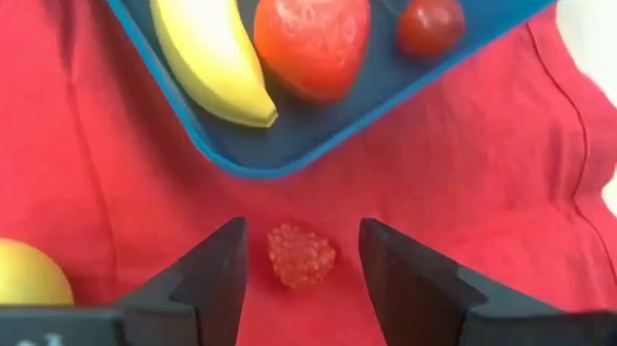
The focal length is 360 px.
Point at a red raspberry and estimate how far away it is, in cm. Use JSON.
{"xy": [300, 255], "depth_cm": 14.1}
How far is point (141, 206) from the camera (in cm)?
14.2
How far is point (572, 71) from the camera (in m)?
0.165
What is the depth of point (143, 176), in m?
0.144
